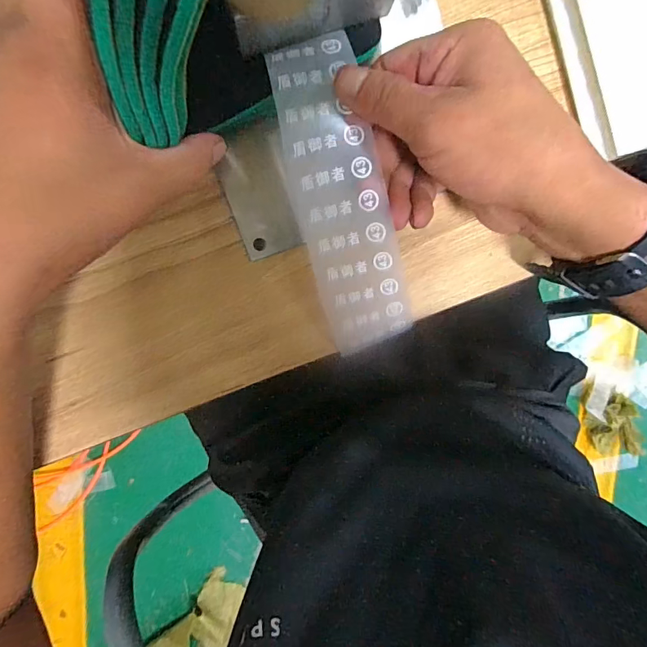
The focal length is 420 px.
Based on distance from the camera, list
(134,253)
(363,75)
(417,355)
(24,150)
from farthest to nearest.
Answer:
(417,355) → (134,253) → (363,75) → (24,150)

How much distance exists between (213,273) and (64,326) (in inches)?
3.47

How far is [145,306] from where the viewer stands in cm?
24.0

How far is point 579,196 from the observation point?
0.540ft

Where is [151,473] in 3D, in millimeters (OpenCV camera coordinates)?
(-452, 394, 1109)

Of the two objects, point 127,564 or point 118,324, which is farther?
point 127,564

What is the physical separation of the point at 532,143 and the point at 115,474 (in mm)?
1210

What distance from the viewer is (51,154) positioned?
14.3 cm

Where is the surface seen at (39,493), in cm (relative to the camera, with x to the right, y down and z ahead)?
(-70.6, 42.4, 104.6)

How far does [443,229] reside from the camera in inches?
9.73

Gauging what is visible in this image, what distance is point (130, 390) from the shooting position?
0.807 ft

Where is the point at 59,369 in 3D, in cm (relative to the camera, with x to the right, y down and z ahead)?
(-15.0, 2.6, 24.0)

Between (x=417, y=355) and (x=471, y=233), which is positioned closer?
(x=471, y=233)

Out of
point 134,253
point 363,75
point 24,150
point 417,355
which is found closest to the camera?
point 24,150

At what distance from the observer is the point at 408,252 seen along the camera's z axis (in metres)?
0.246

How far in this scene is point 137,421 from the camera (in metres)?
0.249

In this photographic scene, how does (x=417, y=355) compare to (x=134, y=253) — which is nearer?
(x=134, y=253)

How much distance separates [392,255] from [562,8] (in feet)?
0.543

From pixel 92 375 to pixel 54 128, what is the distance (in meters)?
0.145

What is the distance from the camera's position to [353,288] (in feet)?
0.754

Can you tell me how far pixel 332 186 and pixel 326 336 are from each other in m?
0.087

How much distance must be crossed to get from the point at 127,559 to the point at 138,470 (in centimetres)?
76.9

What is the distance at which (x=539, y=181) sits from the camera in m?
0.164
